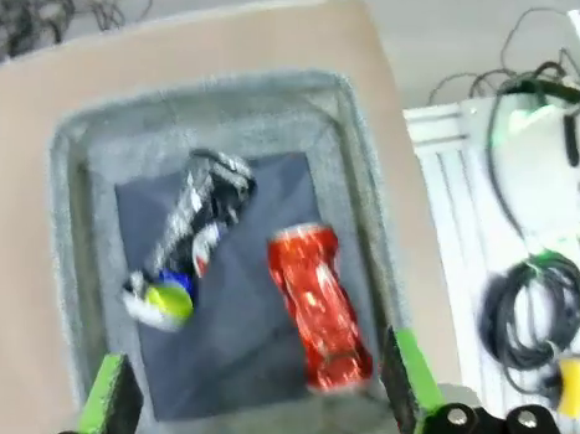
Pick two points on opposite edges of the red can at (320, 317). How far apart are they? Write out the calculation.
True size ≈ 11.8 cm
Edges: (295, 228), (341, 388)
Size in the image = √((341 - 295)² + (388 - 228)²) = 166 px
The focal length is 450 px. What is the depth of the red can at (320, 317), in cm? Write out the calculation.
Depth = focal length · true size / size in the image = 450 · 11.8 / 166 = 32.0 cm
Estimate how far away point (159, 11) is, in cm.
123.9
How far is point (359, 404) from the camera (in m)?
0.334
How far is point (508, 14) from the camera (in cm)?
122.4
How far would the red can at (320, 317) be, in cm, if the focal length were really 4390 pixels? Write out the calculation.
Depth = focal length · true size / size in the image = 4390 · 11.8 / 166 = 312.1 cm
